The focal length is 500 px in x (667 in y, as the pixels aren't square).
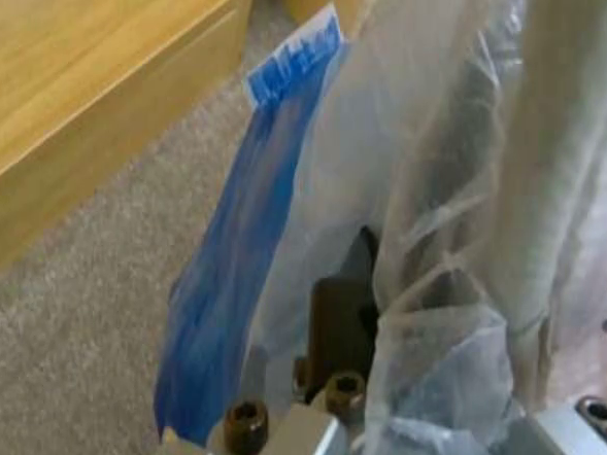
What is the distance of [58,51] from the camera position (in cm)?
32.3

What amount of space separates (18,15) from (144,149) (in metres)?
0.115

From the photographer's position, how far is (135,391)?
0.359 meters

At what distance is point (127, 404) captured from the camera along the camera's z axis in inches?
13.98

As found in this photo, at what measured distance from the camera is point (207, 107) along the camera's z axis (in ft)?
1.456

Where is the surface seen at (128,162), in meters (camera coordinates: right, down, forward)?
(-0.137, -0.038, 0.406)

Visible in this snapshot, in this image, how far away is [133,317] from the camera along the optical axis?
1.228ft

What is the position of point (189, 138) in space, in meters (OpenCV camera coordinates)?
(-0.095, -0.055, 0.431)

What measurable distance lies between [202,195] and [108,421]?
0.493ft

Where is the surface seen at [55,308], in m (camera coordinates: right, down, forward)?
(-0.175, 0.043, 0.360)

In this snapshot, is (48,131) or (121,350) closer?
(48,131)

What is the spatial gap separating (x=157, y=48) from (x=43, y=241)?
0.135 metres

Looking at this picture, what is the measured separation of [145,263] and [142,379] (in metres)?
0.067

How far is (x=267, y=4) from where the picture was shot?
0.496 metres

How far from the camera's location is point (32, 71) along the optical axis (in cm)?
31.4

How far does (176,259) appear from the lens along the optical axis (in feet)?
1.303

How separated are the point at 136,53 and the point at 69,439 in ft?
0.651

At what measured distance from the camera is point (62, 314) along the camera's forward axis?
1.182 feet

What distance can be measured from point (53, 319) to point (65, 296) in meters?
0.014

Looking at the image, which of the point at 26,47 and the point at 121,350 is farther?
the point at 121,350
